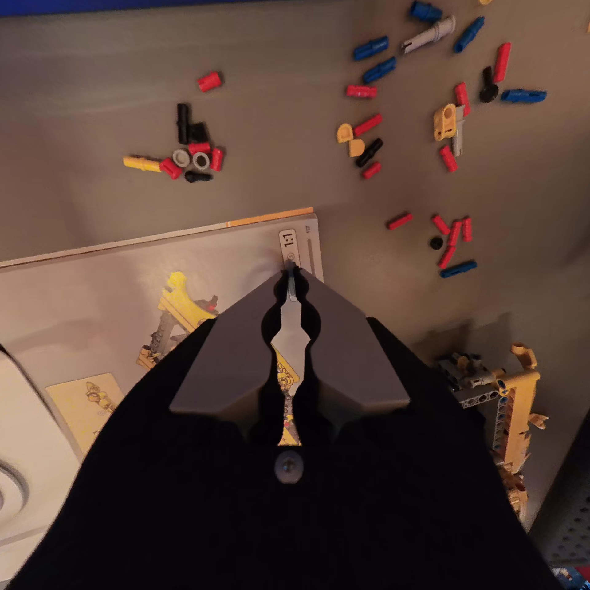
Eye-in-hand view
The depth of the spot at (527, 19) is 12.6 centimetres.
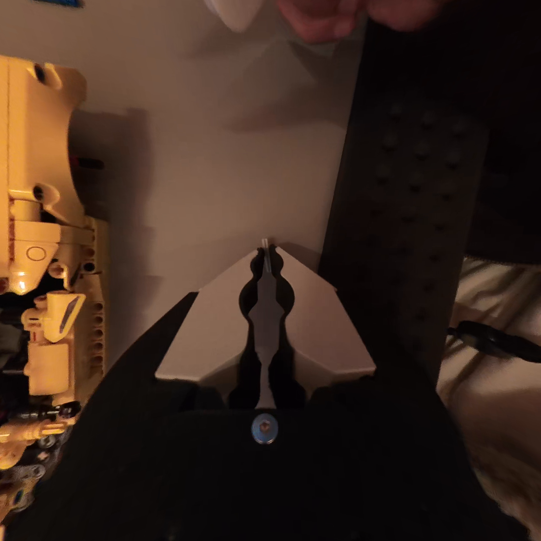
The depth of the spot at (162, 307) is 14.9 centimetres.
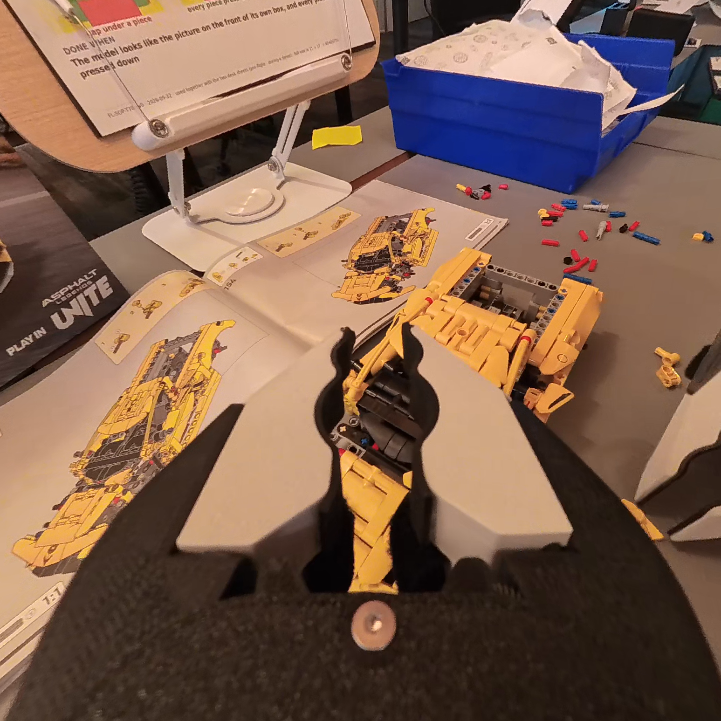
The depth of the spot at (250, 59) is 32.5 centimetres.
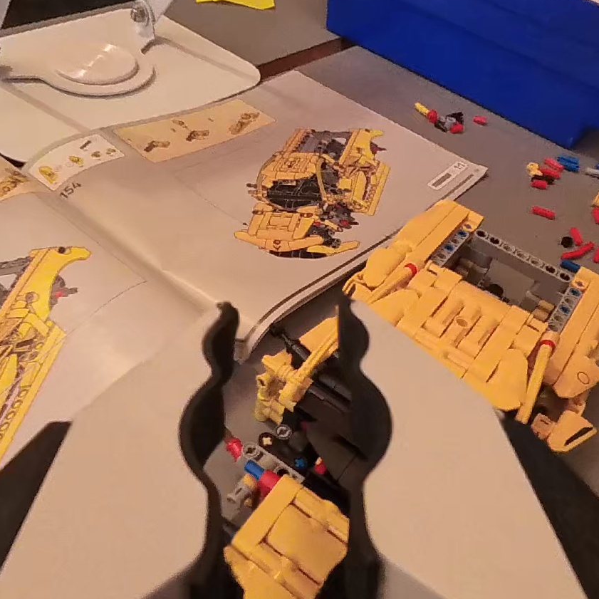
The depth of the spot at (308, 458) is 22.6 centimetres.
